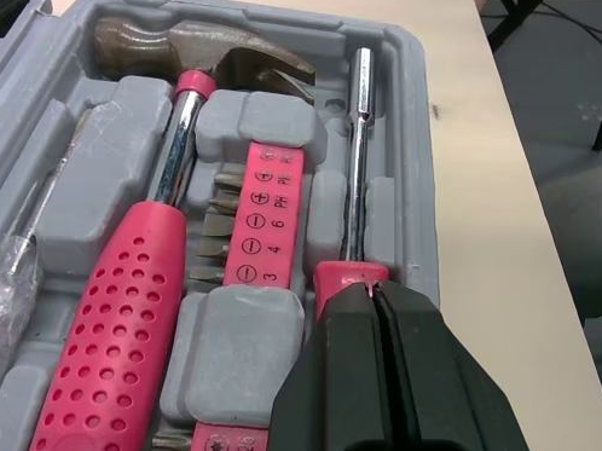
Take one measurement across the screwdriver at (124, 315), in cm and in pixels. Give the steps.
Real size ≈ 2.0 cm
Edge pixels: (79, 301), (172, 330)
Apparent size = √((172 − 79)² + (330 − 301)²) = 97 px
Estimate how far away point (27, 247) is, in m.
0.110
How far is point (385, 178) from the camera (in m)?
0.137
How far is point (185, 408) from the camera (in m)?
0.095
